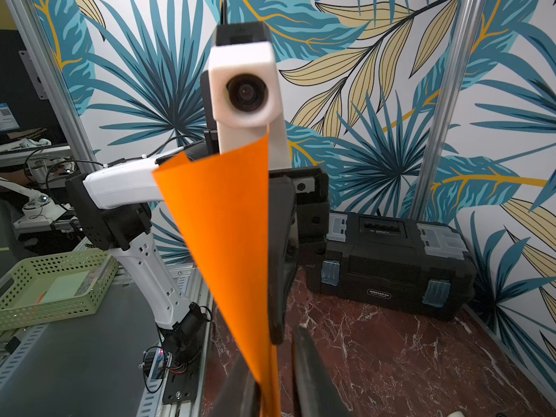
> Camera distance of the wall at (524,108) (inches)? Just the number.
19.9
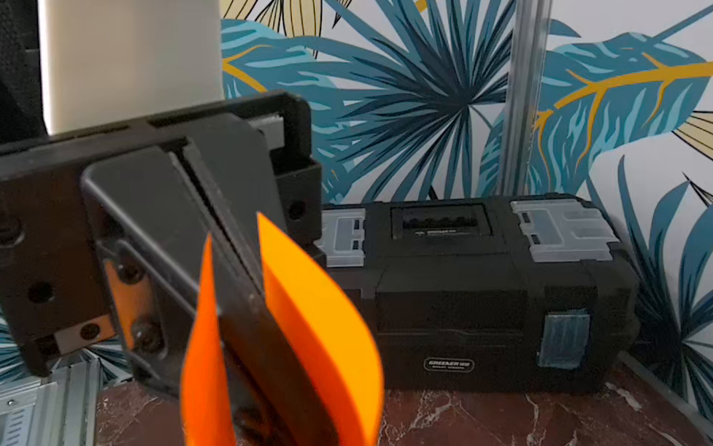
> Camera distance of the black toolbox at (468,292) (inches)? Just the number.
23.0
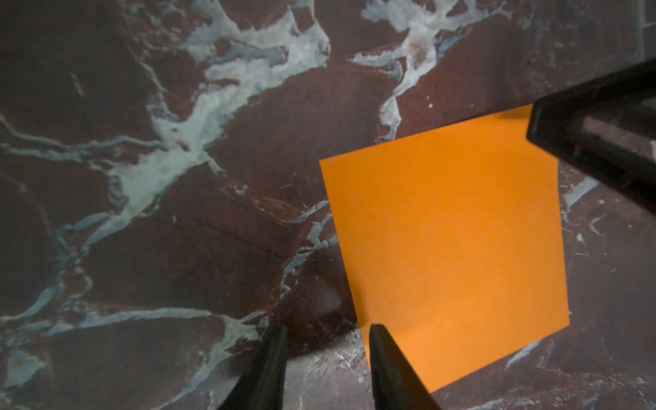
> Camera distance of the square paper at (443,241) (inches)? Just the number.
4.3
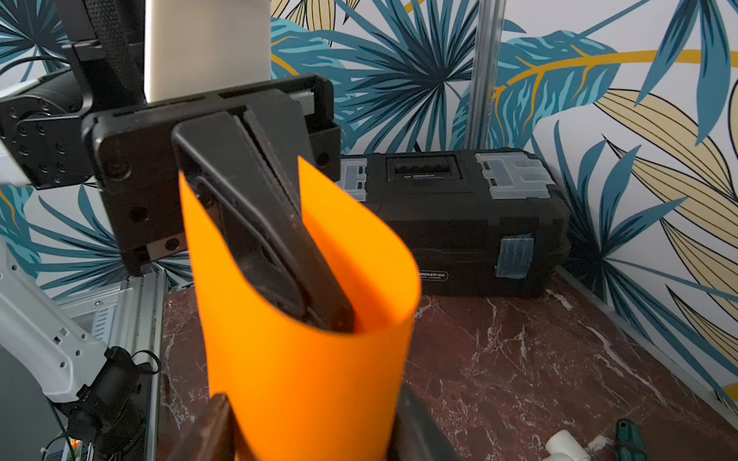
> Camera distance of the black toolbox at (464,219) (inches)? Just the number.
23.6
